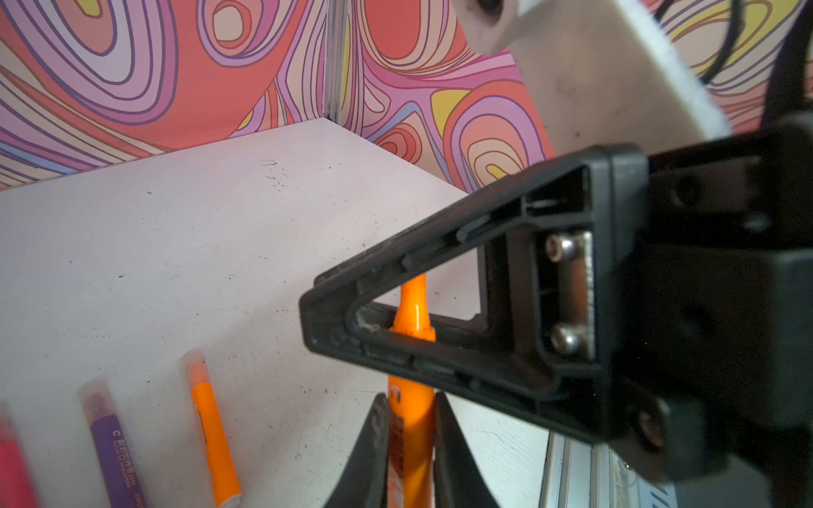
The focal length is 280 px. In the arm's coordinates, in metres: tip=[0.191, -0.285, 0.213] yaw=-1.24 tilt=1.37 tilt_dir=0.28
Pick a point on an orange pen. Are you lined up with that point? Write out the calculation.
Orange pen: pixel (411, 422)
Going straight down, the gripper lands at: (408, 410)
Error right in the image ≈ -0.001 m
Error up in the image ≈ -0.006 m
Image right, in the arm's axes = (cos(yaw), sin(yaw)) = (cos(-1.24), sin(-1.24)) = (0.325, -0.946)
Image up, in the arm's axes = (-sin(yaw), cos(yaw)) = (0.946, 0.325)
Move = error right × image right + error up × image up = -0.001 × (0.325, -0.946) + (-0.006) × (0.946, 0.325) = (-0.006, -0.001) m
Target = tip + move = (0.191, -0.285) + (-0.006, -0.001) = (0.185, -0.286) m
Distance to move = √((-0.006)² + (-0.001)²) = 0.006 m
Lined up (within 0.02 m)? 0.006 < 0.02, so yes
